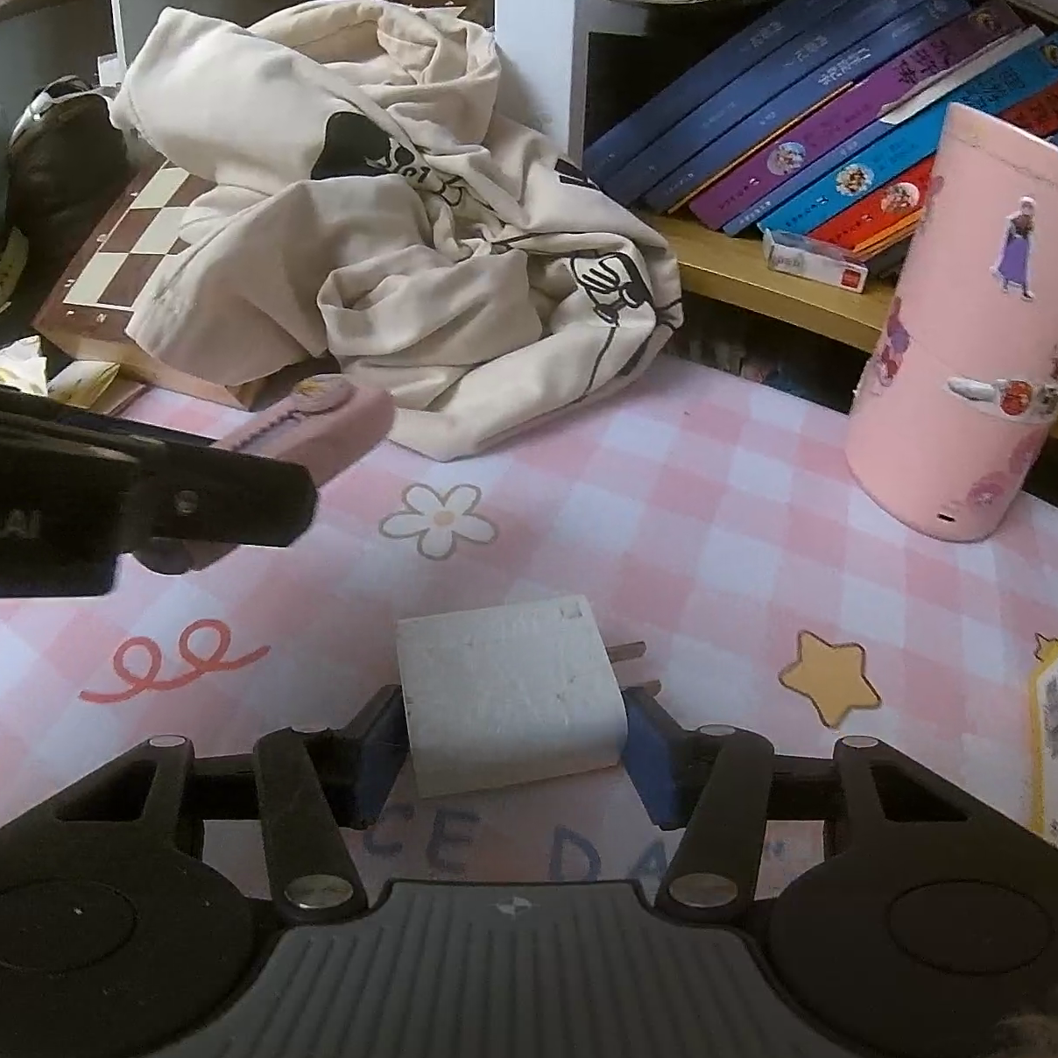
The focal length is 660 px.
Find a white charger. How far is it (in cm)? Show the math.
Pixel: (511, 694)
Endpoints: (406, 711), (616, 680)
Size in pixels = √((616 - 406)² + (711 - 680)²) = 212 px
Real size ≈ 4.5 cm
Distance = focal length × real size / size in pixels = 660 × 4.5 / 212 = 14.0 cm
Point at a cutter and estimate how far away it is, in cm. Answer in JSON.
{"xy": [309, 432], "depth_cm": 14.8}
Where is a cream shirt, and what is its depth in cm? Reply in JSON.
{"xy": [401, 226], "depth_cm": 23.9}
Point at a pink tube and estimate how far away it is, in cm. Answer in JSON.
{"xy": [987, 340], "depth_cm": 17.3}
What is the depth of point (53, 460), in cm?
5.8
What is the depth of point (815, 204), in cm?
30.1
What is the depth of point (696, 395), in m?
0.289
